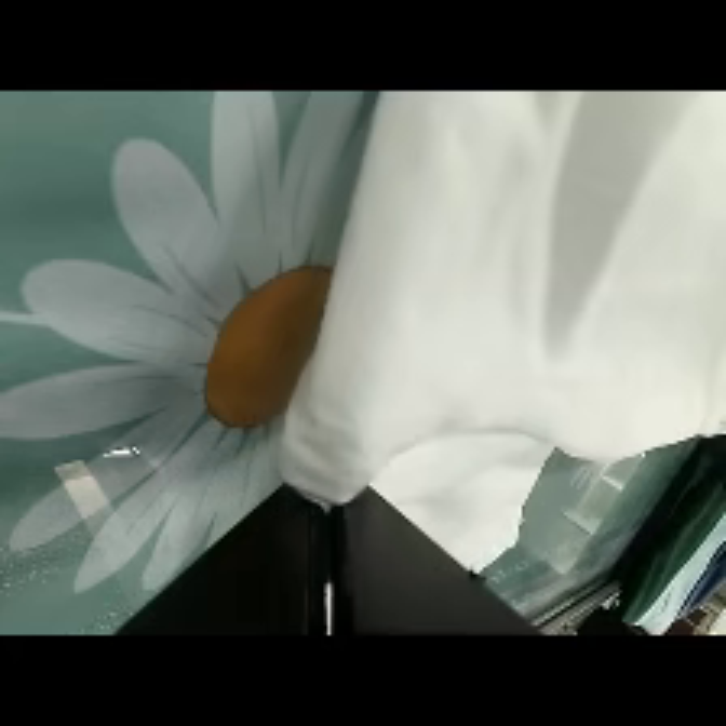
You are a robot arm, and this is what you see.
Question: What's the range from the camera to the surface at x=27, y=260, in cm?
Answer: 11.4 centimeters.

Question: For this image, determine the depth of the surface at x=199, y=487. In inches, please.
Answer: 6.8 inches.

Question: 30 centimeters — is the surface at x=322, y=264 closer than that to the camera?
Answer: Yes.

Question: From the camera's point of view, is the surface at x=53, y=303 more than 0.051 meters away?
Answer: Yes.

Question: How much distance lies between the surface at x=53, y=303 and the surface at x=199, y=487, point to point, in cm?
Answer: 6.5 centimeters.

